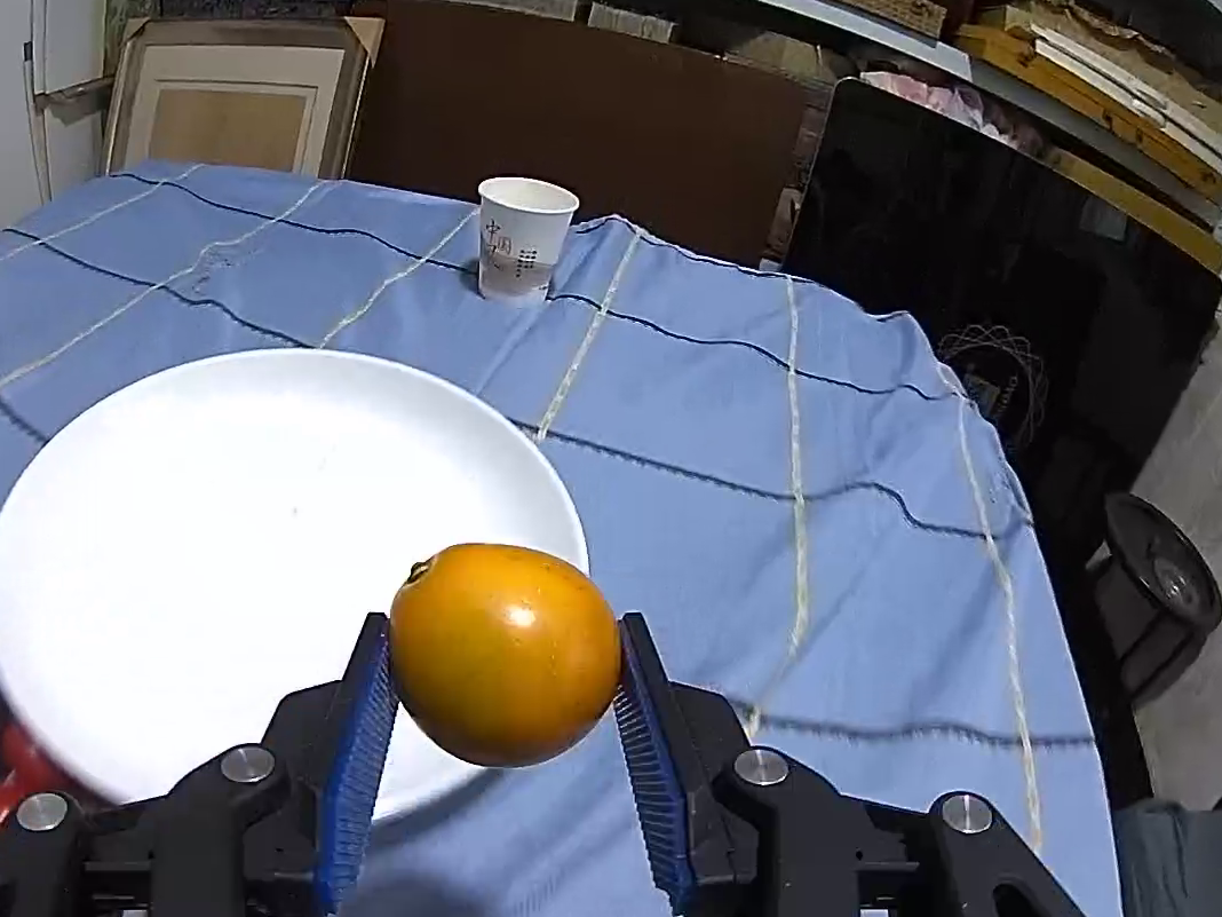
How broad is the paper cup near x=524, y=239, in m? My estimate is 0.062 meters.
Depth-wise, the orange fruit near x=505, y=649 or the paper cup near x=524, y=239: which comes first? The orange fruit.
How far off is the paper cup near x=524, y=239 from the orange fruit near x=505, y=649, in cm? Around 41.9 centimeters.
